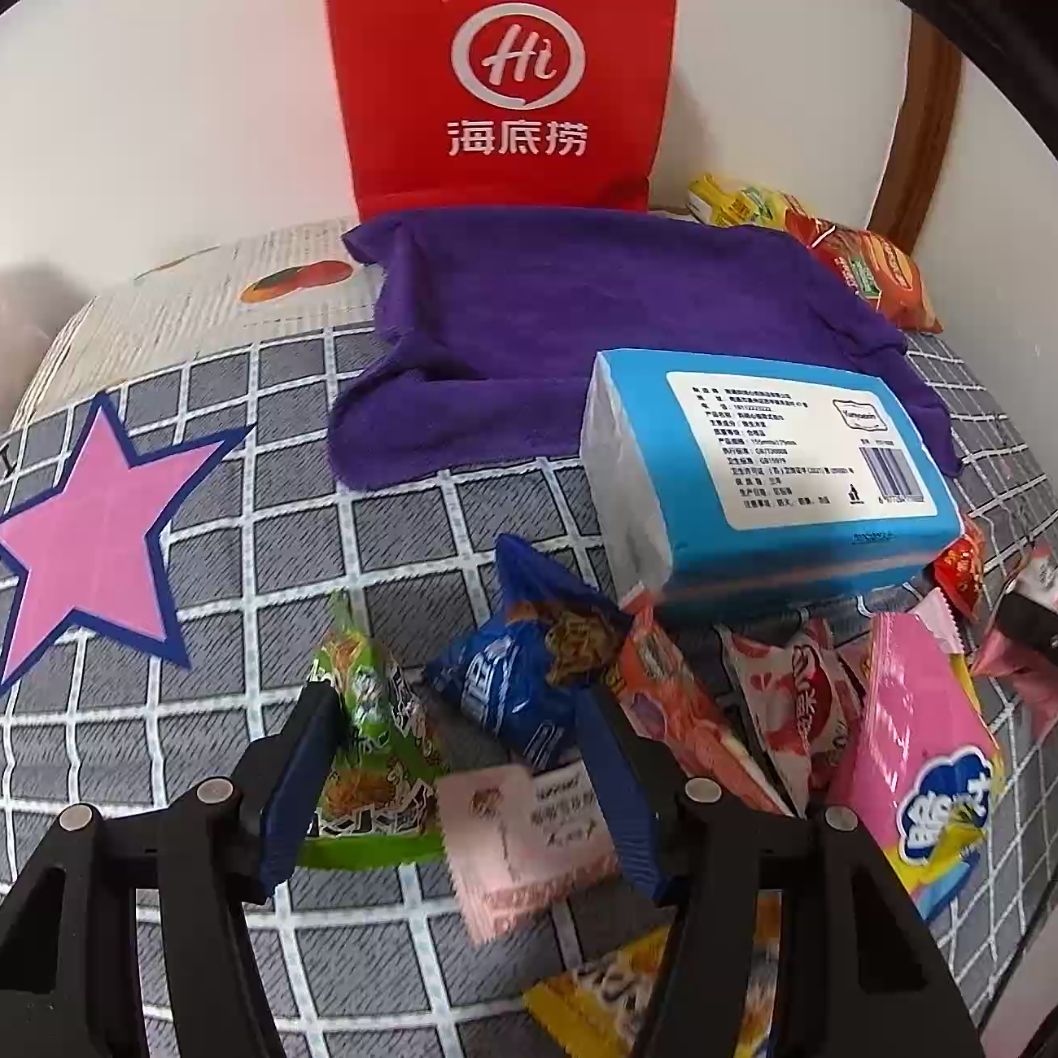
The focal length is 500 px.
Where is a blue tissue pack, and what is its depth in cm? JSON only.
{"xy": [749, 487], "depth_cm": 13.1}
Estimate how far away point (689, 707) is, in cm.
13.5
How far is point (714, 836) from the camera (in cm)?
6.2
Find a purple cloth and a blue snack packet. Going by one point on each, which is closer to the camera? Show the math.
Purple cloth: pixel (500, 306), depth ≈ 26.4 cm
Blue snack packet: pixel (518, 674), depth ≈ 14.5 cm
Compare the depths: 14.5 < 26.4
Closer to the camera: blue snack packet
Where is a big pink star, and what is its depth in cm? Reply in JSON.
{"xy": [84, 553], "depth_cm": 19.2}
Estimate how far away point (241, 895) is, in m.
0.060
